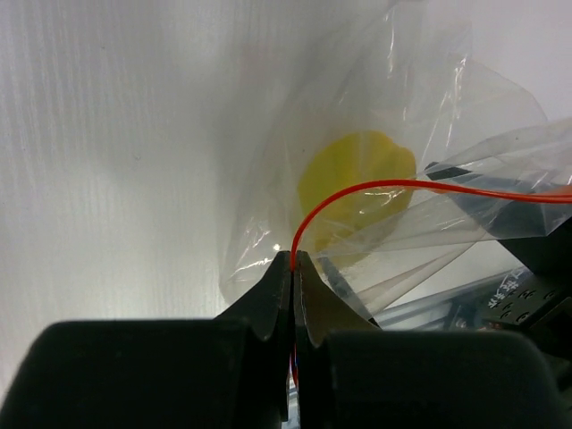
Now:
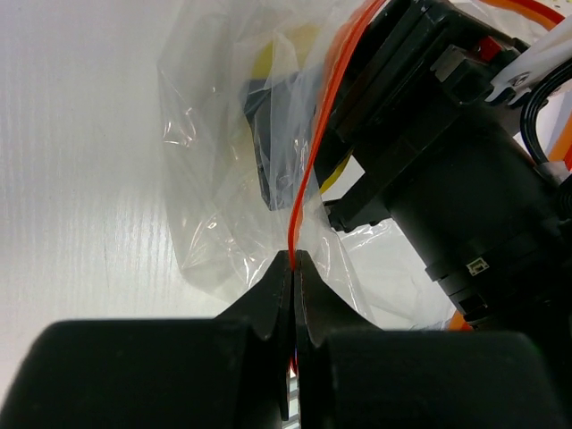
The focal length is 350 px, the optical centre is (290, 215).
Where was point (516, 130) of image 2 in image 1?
out of view
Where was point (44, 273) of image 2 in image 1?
[196, 234]
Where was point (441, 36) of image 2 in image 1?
moved
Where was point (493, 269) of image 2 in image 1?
moved
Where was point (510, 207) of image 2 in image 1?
out of view
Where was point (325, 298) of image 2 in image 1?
on the gripper
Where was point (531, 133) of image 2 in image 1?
moved
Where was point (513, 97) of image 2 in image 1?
out of view
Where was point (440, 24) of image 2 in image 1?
moved
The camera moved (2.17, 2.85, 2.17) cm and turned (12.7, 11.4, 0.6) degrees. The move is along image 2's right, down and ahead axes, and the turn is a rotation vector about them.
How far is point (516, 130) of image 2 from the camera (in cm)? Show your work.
Match in image 1: out of view, so can't triangulate
Estimated depth ≈ 14.6 cm
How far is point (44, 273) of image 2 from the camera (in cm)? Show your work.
Match in image 1: (196, 234)
Lens distortion: small
Without the rotation = (196, 234) rotated by (-12.7, -11.4, -0.6) degrees = (111, 321)
Disparity in x = 111 − 44 = 67 px
Pixels from centre = 111 − 290 = -179 px
Depth = (focal length × move right − pixels from centre × move ahead) / disparity = (350 × 2.17 − (-179) × 2.17) / 67 = (759.5 − (-388.43)) / 67 = 1147.93 / 67 = 17.1 cm
